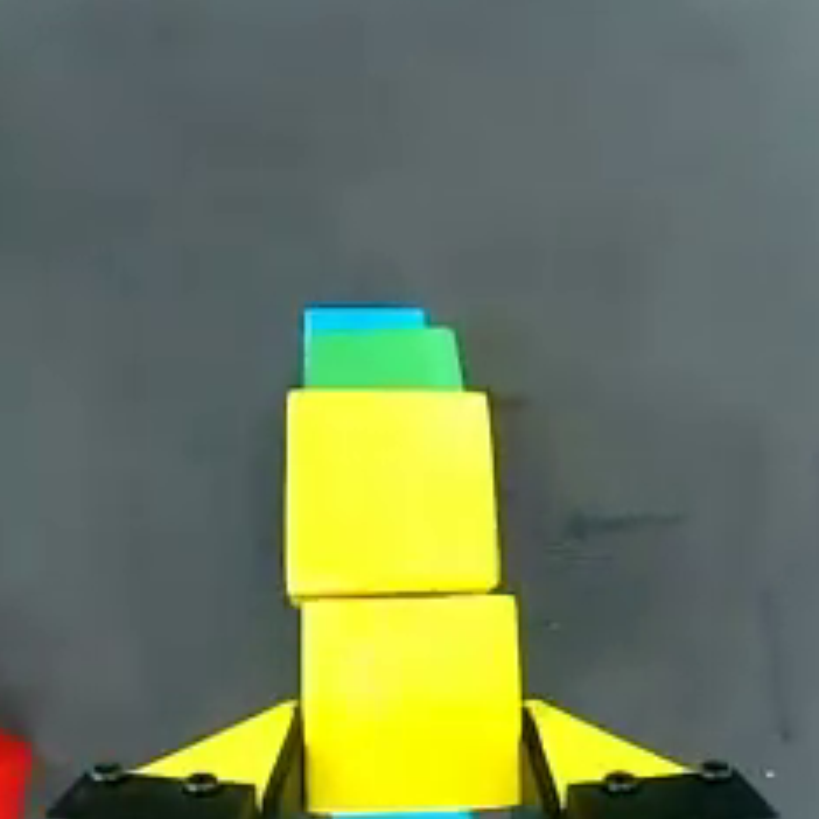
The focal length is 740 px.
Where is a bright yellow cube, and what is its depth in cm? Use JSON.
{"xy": [390, 470], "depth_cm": 10.6}
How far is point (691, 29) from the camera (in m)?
0.279
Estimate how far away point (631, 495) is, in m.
0.200
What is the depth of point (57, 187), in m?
0.208
